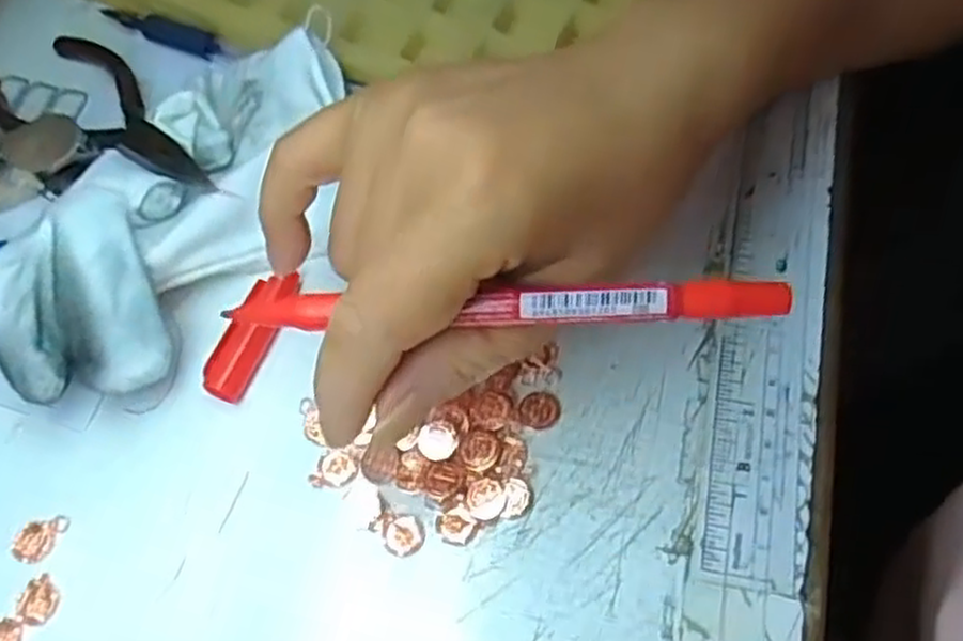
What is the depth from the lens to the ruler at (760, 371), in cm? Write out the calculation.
Edges: (792, 96), (756, 594)
Physical span across the view ≈ 15.6 cm
Apparent span = sqrt((792 - 756)^2 + (594 - 96)^2) = 499 px
Focal length ≈ 840 px
Distance from the camera = focal length * physical span / apparent span = 840 * 15.6 / 499 = 26.3 cm
